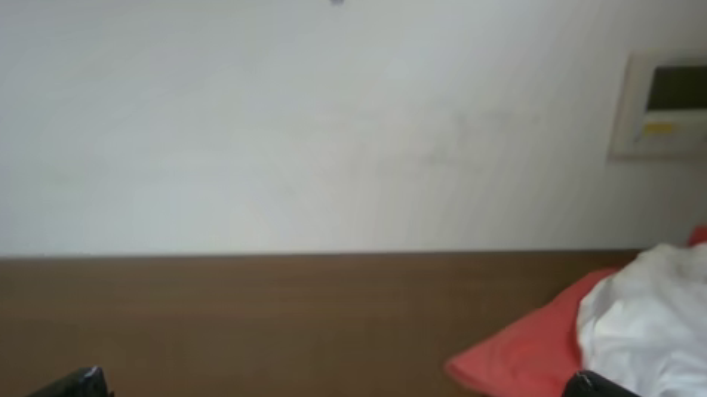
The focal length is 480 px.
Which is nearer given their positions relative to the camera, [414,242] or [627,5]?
[627,5]

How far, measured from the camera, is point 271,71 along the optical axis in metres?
0.591

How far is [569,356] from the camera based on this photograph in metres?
0.467

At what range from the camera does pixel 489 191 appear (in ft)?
2.140

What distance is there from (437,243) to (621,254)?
25.0 centimetres

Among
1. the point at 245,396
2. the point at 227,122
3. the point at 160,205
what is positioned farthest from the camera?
the point at 160,205

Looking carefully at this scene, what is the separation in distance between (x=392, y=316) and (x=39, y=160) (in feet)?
1.679

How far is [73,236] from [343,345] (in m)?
0.444

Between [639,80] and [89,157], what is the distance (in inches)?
27.59

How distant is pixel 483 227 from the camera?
0.672m

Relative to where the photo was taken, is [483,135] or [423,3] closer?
[423,3]

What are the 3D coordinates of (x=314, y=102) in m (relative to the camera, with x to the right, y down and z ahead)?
(-0.049, -0.119, 0.606)

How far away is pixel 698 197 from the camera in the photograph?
655 mm

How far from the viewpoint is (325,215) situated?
0.664m

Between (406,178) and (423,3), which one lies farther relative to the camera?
(406,178)

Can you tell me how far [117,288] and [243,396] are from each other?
27.5 cm

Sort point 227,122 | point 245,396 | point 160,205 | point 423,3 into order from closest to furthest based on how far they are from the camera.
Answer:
point 245,396 < point 423,3 < point 227,122 < point 160,205

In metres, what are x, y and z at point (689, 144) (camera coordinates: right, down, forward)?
(0.423, -0.067, 0.620)

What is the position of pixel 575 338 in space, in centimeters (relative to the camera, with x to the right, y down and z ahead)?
(22.6, 14.3, 49.0)

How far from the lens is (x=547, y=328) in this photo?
50.6cm

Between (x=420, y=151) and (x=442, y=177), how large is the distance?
0.047 metres

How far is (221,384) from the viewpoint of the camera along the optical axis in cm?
45.1

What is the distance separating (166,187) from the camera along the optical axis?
2.127 ft
